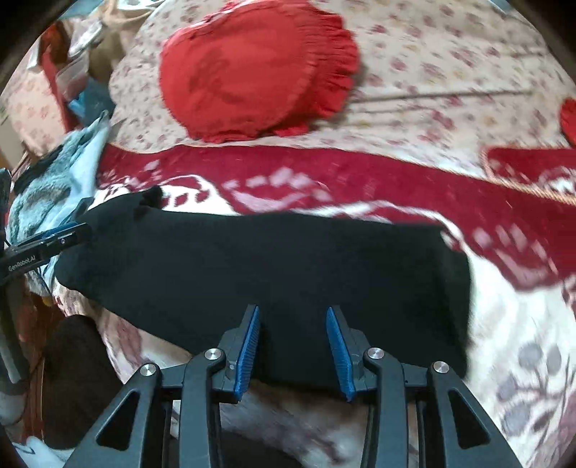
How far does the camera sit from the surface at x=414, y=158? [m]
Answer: Seen from the camera, the surface at x=414, y=158 lies at a depth of 0.26 m.
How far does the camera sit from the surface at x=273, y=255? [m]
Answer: Seen from the camera, the surface at x=273, y=255 lies at a depth of 0.15 m.
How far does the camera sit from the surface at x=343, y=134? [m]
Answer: Seen from the camera, the surface at x=343, y=134 lies at a depth of 0.35 m.
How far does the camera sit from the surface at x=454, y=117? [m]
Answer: Seen from the camera, the surface at x=454, y=117 lies at a depth of 0.25 m.
